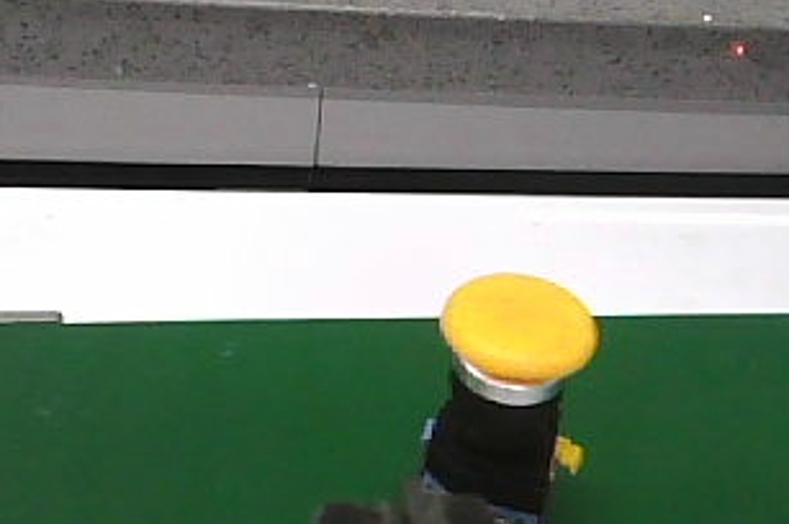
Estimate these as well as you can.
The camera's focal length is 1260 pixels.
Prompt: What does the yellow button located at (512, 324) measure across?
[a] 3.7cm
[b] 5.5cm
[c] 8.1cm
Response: [a] 3.7cm

